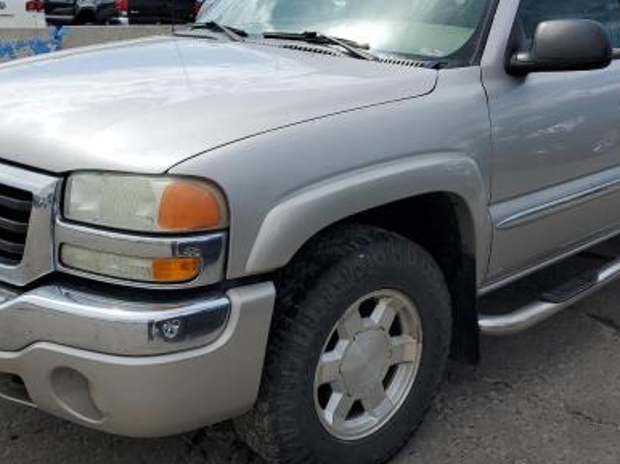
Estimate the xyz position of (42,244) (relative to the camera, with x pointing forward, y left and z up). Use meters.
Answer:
(2.31, 0.70, -0.03)

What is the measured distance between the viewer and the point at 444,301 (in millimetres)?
2912

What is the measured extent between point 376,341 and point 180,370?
0.75m

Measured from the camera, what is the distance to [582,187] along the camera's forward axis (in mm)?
3517

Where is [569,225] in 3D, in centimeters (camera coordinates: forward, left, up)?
(355, -109, 3)

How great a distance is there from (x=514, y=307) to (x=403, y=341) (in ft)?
5.15

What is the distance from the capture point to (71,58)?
3.22 meters

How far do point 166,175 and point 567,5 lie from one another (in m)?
2.15

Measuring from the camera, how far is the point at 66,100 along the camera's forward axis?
2.58 meters

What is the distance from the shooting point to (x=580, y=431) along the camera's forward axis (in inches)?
126

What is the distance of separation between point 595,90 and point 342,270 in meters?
1.59

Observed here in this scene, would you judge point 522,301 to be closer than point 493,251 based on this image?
No

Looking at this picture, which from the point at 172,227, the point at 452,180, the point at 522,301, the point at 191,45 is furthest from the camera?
the point at 522,301

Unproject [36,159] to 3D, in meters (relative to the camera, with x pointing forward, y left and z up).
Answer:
(2.34, 0.73, 0.20)

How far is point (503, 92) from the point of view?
120 inches

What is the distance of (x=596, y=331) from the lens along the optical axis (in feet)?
13.6

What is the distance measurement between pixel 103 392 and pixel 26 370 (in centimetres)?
24

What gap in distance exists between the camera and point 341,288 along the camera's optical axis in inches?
99.7

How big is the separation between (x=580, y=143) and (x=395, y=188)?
1167 millimetres

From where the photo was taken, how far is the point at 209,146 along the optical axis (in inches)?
89.6

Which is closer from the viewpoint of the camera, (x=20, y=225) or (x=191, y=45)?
(x=20, y=225)

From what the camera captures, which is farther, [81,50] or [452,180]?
[81,50]

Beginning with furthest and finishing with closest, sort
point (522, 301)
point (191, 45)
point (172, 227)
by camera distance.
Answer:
point (522, 301) → point (191, 45) → point (172, 227)
